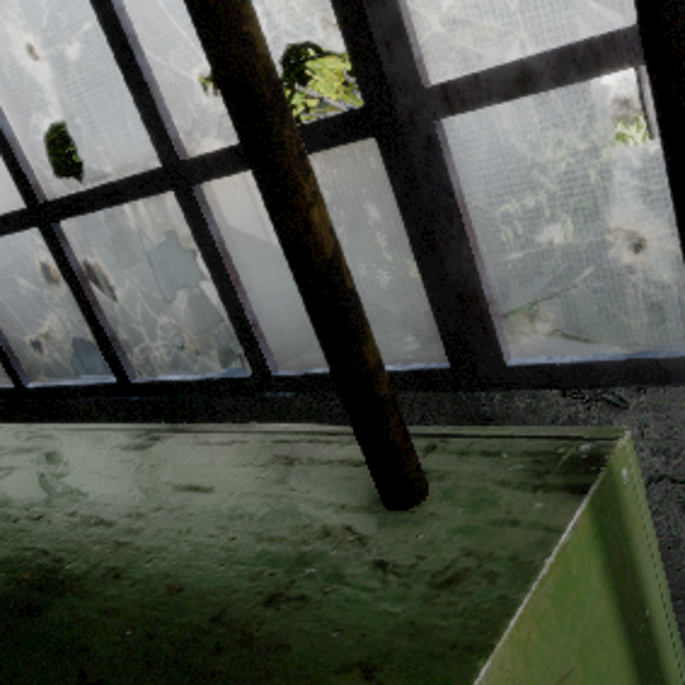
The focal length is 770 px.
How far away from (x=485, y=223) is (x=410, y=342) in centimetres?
539

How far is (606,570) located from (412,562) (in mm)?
477

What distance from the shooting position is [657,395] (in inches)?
114

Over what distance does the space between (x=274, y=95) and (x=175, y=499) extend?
1.39 m

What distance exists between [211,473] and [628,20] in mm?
7239

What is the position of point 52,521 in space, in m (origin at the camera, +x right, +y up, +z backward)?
(-0.96, -0.61, -2.74)

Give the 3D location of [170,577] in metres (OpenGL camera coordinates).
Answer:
(-0.44, -0.62, -2.10)

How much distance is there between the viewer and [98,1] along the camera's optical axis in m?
3.81

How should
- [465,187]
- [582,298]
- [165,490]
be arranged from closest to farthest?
[165,490] → [465,187] → [582,298]

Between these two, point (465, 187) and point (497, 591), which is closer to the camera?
point (497, 591)

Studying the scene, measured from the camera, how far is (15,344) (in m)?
6.07

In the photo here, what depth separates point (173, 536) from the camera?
7.59 feet

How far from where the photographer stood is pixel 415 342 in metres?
12.5

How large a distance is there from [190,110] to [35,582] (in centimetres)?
1797

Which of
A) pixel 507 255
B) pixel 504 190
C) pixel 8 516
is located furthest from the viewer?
pixel 504 190

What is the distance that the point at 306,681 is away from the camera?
1.52 metres

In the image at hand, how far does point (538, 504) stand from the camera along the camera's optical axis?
1775 mm

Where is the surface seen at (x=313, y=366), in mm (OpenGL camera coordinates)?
(-132, -137, -4212)

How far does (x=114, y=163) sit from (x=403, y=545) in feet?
64.7

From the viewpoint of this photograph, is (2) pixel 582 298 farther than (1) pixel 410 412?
Yes

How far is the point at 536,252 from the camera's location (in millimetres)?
14285

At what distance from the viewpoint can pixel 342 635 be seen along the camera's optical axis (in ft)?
5.29

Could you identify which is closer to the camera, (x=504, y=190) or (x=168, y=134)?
(x=168, y=134)
